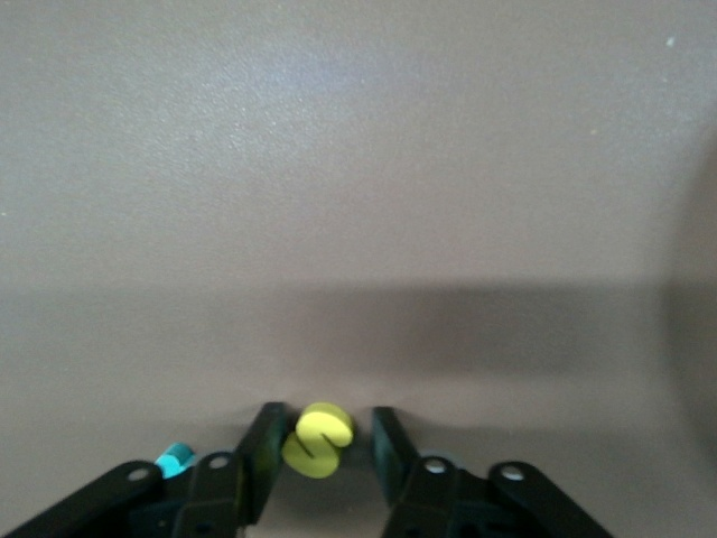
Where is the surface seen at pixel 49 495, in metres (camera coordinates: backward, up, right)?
(-0.166, -0.087, -0.120)

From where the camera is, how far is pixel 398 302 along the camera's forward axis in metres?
0.148

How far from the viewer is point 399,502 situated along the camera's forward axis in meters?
0.095

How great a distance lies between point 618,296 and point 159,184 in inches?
6.28

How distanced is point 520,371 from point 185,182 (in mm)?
132

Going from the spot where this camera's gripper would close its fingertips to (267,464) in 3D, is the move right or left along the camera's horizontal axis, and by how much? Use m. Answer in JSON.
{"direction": "left", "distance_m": 0.019}

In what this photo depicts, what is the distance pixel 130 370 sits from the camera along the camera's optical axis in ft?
0.516

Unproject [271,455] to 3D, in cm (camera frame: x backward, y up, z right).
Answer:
(-14.1, -6.1, -2.9)

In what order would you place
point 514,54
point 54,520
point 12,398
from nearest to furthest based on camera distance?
1. point 54,520
2. point 514,54
3. point 12,398

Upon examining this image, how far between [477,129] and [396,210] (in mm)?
37

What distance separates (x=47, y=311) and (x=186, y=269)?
55mm

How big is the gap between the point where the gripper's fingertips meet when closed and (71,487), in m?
0.103

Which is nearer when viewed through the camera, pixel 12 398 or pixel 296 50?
pixel 296 50

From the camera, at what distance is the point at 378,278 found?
5.80 inches

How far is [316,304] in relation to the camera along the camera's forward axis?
0.150 m

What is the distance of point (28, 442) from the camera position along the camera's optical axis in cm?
16.3

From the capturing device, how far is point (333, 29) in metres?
0.139

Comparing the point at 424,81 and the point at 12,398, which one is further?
the point at 12,398

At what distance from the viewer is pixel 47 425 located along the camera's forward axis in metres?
0.162

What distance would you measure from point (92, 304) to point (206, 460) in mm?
77

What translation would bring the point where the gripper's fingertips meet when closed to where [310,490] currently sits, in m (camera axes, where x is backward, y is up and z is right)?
(0.005, -0.021, -0.008)

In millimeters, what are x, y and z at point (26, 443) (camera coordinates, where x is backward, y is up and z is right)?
(-163, -66, -127)

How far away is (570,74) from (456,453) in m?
0.132

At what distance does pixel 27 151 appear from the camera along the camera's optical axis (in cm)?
15.0

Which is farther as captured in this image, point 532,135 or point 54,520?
point 532,135

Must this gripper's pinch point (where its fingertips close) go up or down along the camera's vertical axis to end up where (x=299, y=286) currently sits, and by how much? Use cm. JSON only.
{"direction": "up", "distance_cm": 5.4}

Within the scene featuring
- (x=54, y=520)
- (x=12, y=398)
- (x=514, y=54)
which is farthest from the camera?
(x=12, y=398)
